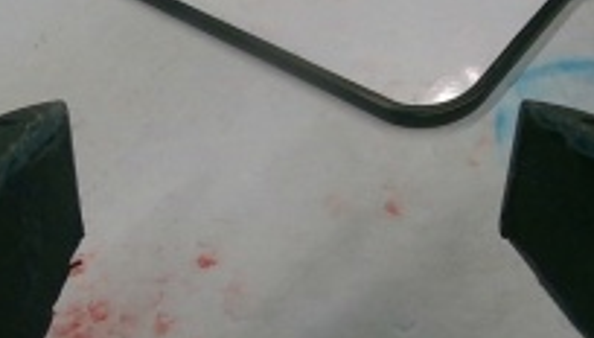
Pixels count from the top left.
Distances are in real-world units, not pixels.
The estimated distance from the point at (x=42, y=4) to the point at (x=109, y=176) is 8.8 cm.
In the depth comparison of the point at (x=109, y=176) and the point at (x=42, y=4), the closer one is the point at (x=109, y=176).
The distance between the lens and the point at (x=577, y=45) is 17.6 cm.
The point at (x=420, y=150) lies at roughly 16.0 cm from the camera.
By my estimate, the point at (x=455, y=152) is 15.9 cm from the camera.
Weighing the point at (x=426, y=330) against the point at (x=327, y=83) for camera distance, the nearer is the point at (x=426, y=330).
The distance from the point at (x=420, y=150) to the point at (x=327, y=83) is 3.2 cm.
